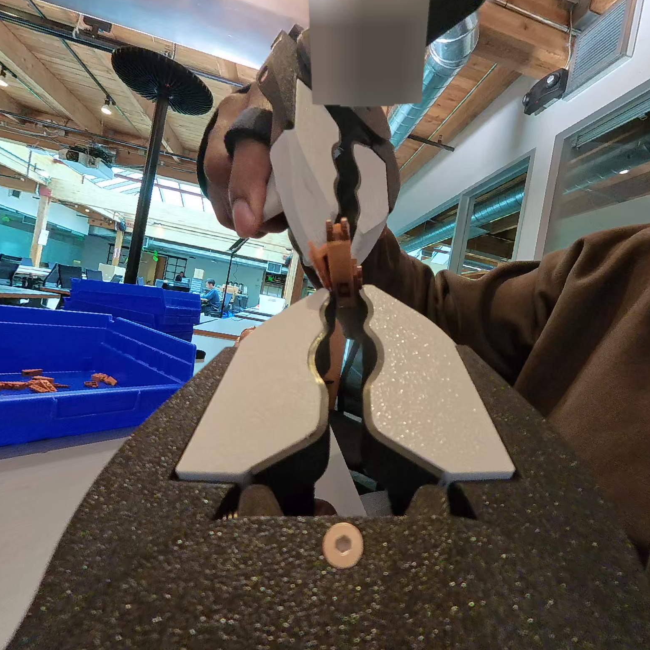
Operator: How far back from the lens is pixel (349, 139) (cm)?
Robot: 19.0 centimetres
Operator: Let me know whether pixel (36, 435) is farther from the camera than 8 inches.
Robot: yes
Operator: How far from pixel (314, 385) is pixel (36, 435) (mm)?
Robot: 394 millimetres
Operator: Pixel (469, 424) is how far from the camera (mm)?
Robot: 71 millimetres
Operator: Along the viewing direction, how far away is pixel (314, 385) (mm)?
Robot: 83 millimetres
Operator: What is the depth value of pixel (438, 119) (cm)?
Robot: 372.5 centimetres
